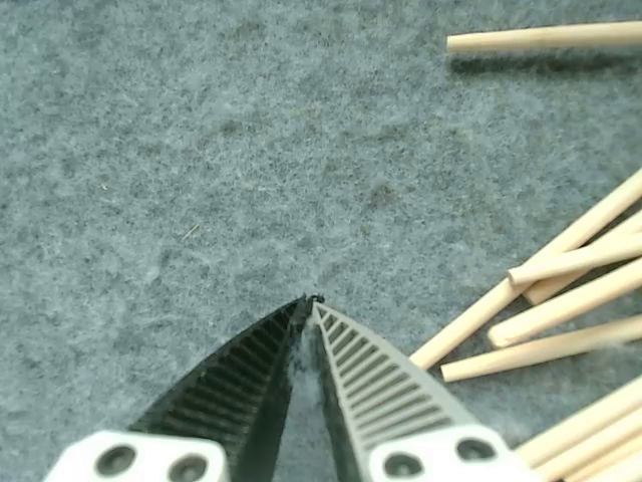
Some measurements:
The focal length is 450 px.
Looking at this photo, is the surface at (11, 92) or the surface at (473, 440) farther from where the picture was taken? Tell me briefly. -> Probably the surface at (11, 92).
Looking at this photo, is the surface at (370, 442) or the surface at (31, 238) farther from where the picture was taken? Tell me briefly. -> Probably the surface at (31, 238).
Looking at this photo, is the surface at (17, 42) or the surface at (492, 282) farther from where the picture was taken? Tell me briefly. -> Probably the surface at (17, 42).
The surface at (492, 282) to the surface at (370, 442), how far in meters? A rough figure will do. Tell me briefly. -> approx 0.06 m
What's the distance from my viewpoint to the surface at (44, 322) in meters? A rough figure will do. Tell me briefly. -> Depth: 0.14 m.
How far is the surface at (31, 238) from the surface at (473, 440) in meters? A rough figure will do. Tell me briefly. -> 0.14 m or so.
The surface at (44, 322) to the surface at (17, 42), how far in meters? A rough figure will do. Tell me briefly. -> About 0.09 m, straight-line.
